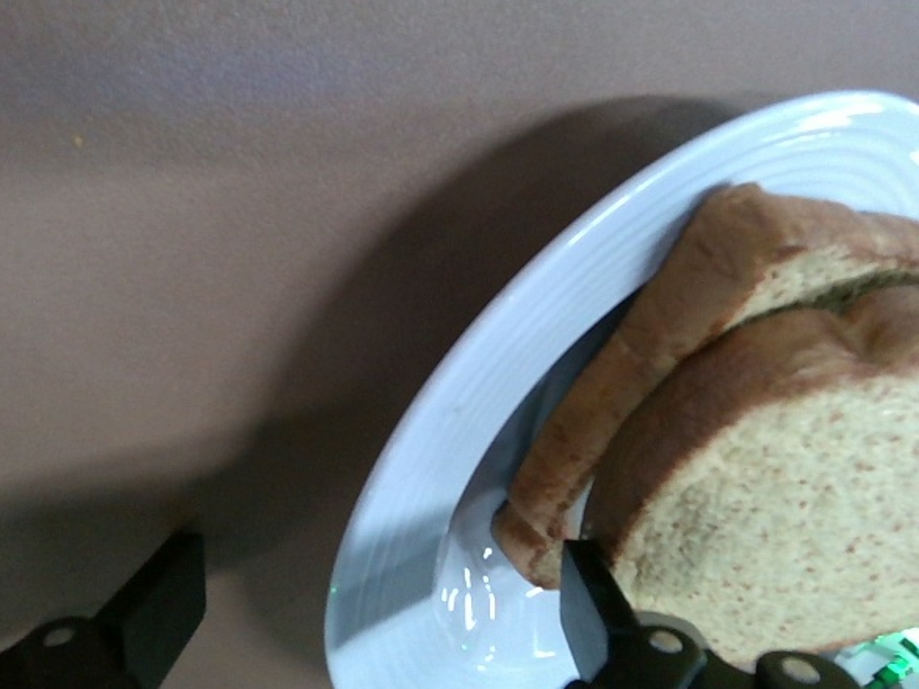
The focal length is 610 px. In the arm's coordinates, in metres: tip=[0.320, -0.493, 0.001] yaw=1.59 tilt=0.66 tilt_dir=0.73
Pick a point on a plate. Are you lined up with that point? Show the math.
Plate: at (434, 624)
Going straight down, the gripper lands at: (384, 571)
Gap right in the picture ≈ 0.009 m
Gap up in the picture ≈ -0.015 m
Picture right, in the arm's axes = (cos(yaw), sin(yaw)) = (cos(1.59), sin(1.59)) = (-0.019, 1.000)
Picture up, in the arm's axes = (-sin(yaw), cos(yaw)) = (-1.000, -0.019)
Move = gap right × picture right + gap up × picture up = 0.009 × (-0.019, 1.000) + (-0.015) × (-1.000, -0.019) = (0.015, 0.009) m
Goal = tip + move = (0.320, -0.493) + (0.015, 0.009) = (0.335, -0.484) m
Distance to move = √(0.015² + 0.009²) = 0.017 m
Lined up (within 0.02 m)? 0.017 < 0.02, so yes
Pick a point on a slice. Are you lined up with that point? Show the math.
Slice: at (756, 252)
Going straight down, the gripper lands at: (384, 571)
Gap right in the picture ≈ 0.063 m
Gap up in the picture ≈ 0.095 m
Picture right, in the arm's axes = (cos(yaw), sin(yaw)) = (cos(1.59), sin(1.59)) = (-0.019, 1.000)
Picture up, in the arm's axes = (-sin(yaw), cos(yaw)) = (-1.000, -0.019)
Move = gap right × picture right + gap up × picture up = 0.063 × (-0.019, 1.000) + 0.095 × (-1.000, -0.019) = (-0.096, 0.061) m
Goal = tip + move = (0.320, -0.493) + (-0.096, 0.061) = (0.224, -0.432) m
Distance to move = √((-0.096)² + 0.061²) = 0.114 m
Lined up (within 0.02 m)? 0.114 ≥ 0.02, so no
